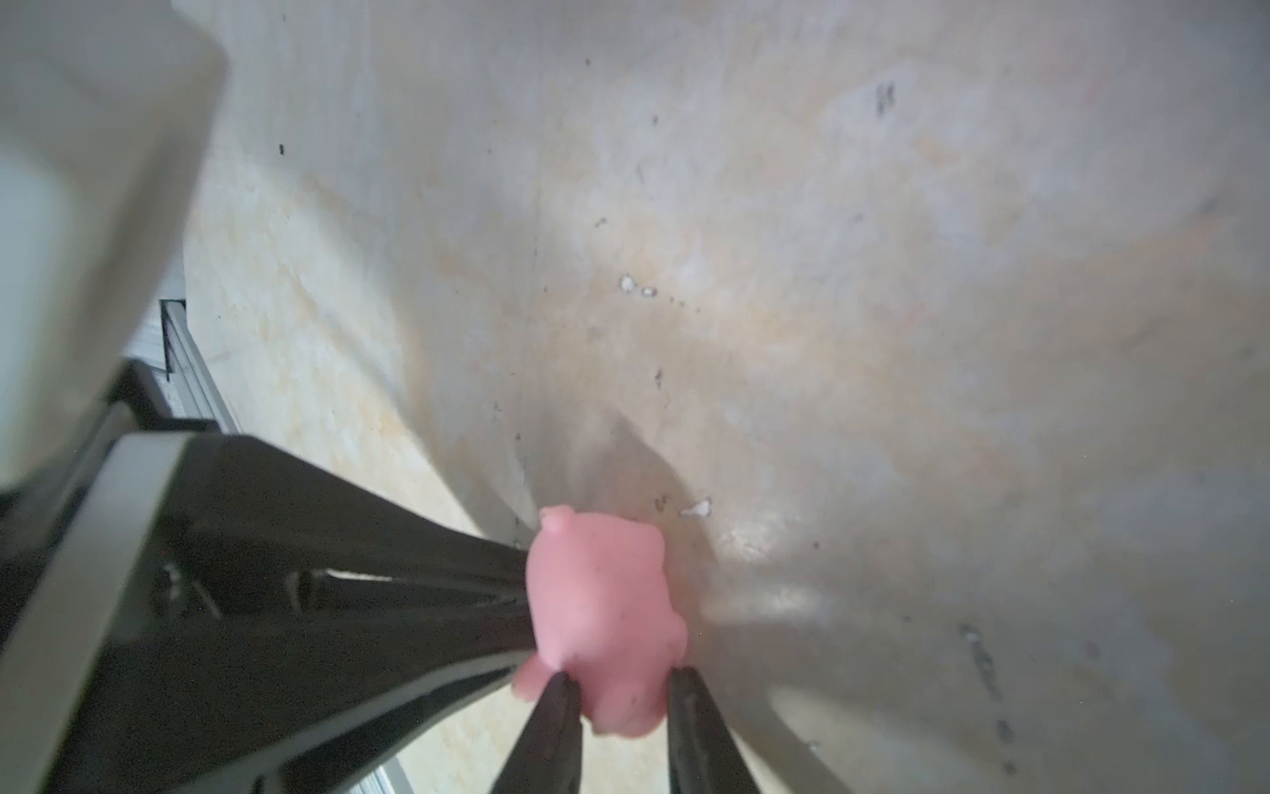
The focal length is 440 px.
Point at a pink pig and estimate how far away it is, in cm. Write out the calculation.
Position in the image: (610, 632)
Edge pixels: (531, 614), (686, 632)
Apparent span = sqrt((686 - 531)**2 + (632 - 614)**2) = 156 px
Real span ~ 3.2 cm
Distance = focal length * real span / apparent span = 440 * 3.2 / 156 = 9.0 cm
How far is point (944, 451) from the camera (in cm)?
6.6
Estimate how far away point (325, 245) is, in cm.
19.7
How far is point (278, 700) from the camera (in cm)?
6.3
